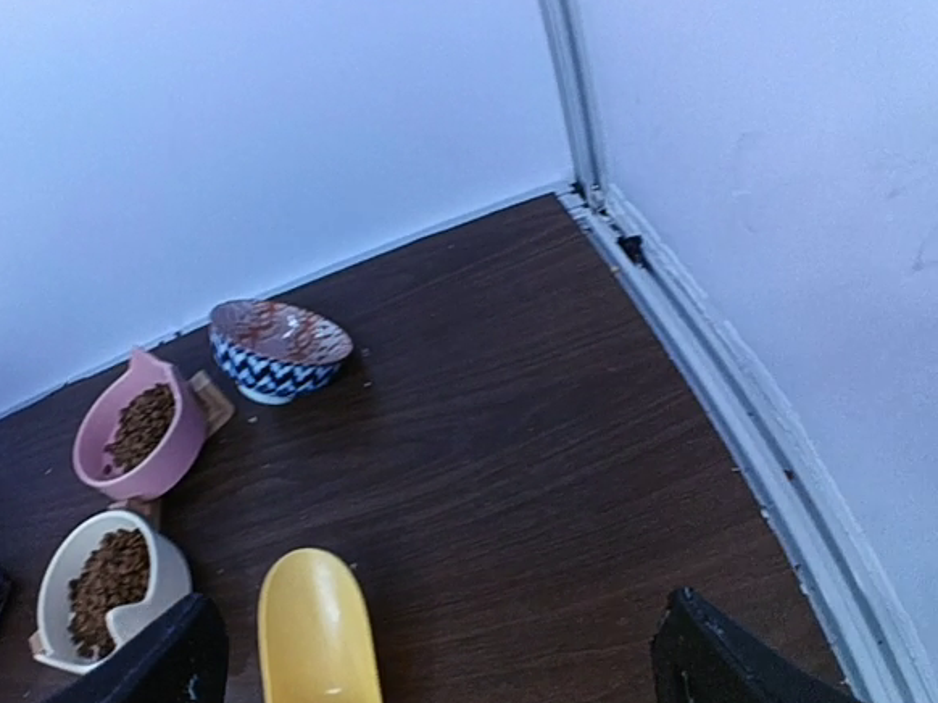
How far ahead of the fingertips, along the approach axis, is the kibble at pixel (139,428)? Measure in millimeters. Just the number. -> 291
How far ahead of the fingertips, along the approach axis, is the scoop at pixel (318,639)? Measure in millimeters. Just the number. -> 106
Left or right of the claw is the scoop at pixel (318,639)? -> left
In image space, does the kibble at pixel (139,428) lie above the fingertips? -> yes
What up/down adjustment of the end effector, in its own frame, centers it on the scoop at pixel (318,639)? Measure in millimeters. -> down: 160
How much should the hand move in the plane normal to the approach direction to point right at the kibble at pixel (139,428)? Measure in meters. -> left: 0.253 and down: 0.154
